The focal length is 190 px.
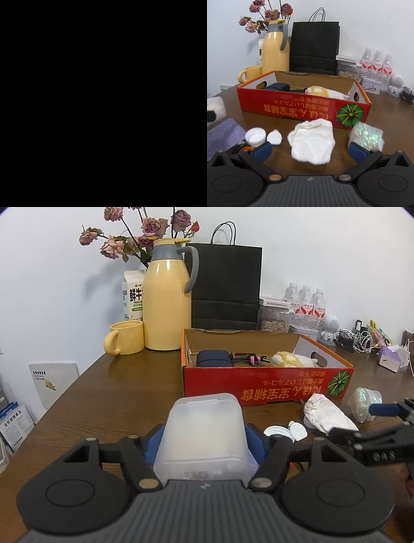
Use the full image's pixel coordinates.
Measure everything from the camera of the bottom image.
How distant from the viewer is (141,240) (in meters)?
0.418

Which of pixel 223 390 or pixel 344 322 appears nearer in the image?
pixel 223 390

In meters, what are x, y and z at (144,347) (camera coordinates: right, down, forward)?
(-0.177, -0.095, 0.540)

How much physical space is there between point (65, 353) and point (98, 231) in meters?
0.627

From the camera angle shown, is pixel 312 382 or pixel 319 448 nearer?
pixel 319 448

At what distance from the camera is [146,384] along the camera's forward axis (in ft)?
1.173

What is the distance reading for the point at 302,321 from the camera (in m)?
0.673

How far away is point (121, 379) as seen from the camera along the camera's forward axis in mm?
371

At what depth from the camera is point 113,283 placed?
0.651m

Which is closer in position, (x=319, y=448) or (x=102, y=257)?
(x=319, y=448)

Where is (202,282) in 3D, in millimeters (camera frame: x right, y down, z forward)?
(-11, -316, 571)

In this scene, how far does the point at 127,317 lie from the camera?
562 millimetres

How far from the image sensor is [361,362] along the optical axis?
54.2cm

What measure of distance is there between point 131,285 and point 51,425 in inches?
17.65

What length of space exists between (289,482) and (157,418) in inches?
9.46

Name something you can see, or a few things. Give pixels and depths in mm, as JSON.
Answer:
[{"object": "dark blue pouch", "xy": [214, 359], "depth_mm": 364}, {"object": "brown wooden table", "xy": [124, 388], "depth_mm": 343}, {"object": "yellow-and-white plush toy", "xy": [292, 361], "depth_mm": 344}, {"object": "long red cardboard box", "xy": [267, 385], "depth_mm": 285}, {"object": "frosted translucent plastic container", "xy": [204, 437], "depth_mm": 109}]

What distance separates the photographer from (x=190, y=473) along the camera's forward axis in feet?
0.298

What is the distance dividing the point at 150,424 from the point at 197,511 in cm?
23.0
